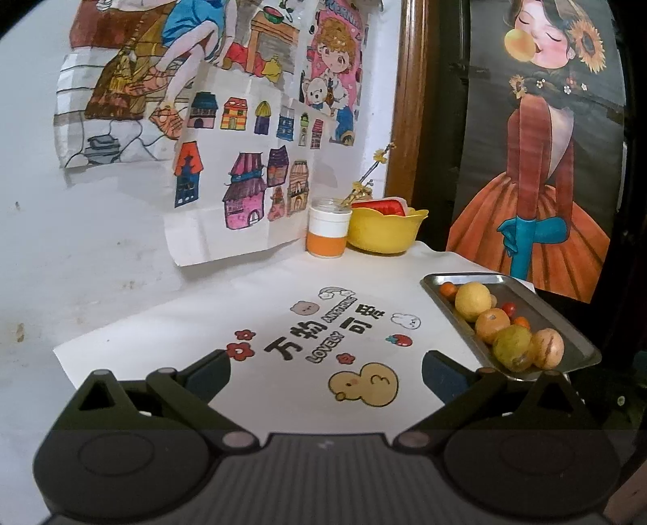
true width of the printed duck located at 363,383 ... 62 mm.
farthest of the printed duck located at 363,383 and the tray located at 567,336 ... The tray.
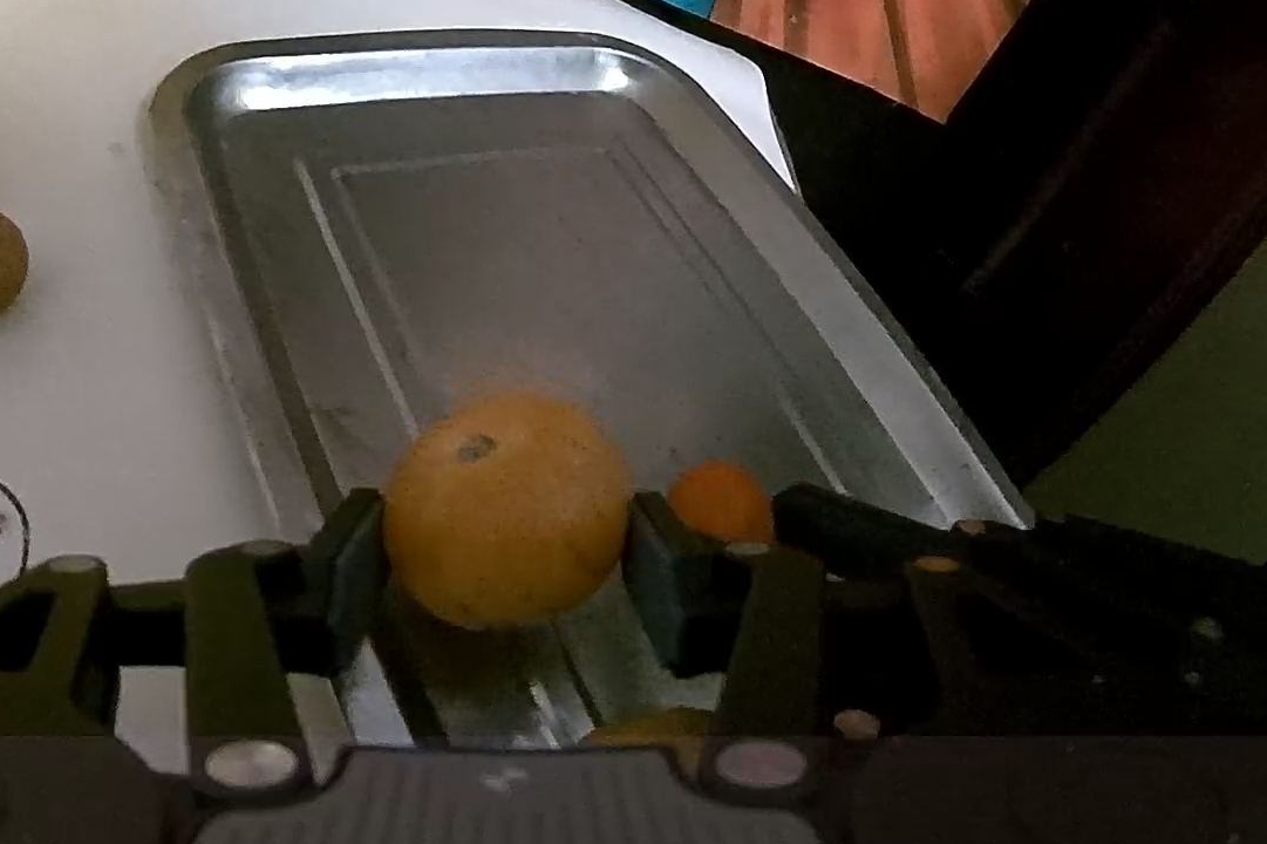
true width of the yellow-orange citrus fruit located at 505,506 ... 40 mm.
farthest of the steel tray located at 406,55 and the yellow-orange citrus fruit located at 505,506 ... The steel tray.
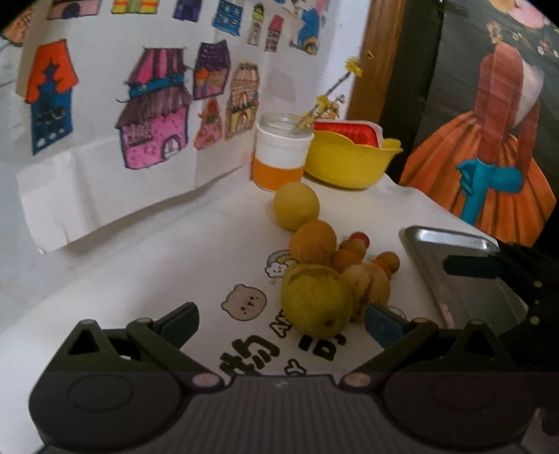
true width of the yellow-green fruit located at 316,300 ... 51 mm.
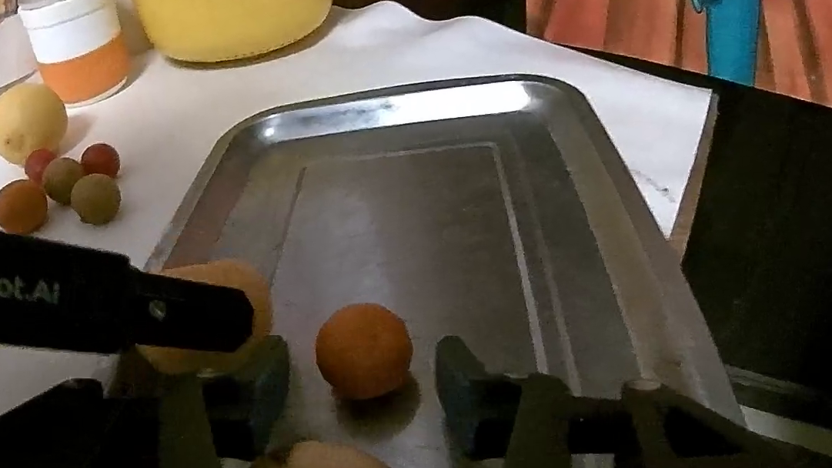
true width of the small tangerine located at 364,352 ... 29 mm.
